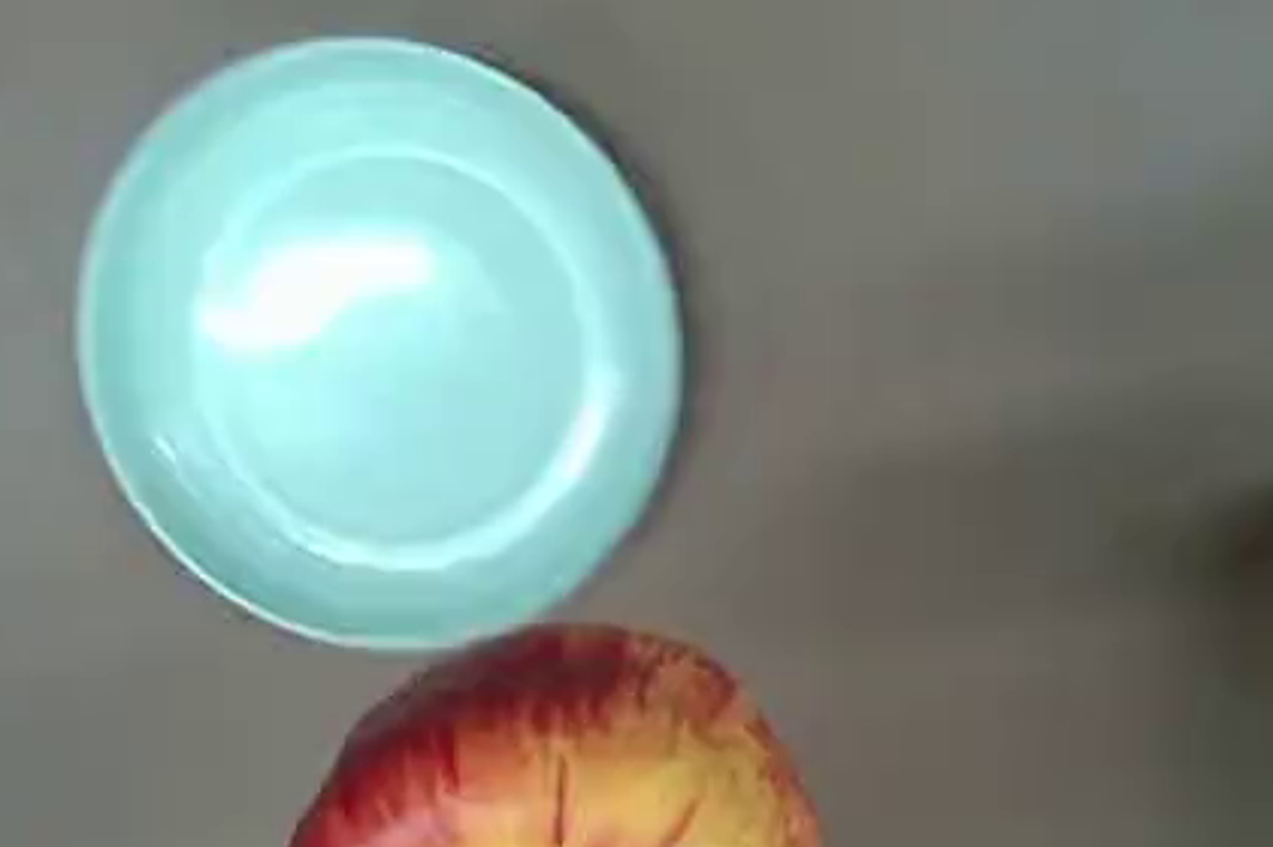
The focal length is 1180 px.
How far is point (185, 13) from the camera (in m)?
0.379
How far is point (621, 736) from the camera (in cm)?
12.8
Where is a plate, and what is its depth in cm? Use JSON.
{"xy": [385, 349], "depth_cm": 39.3}
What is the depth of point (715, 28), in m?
0.374
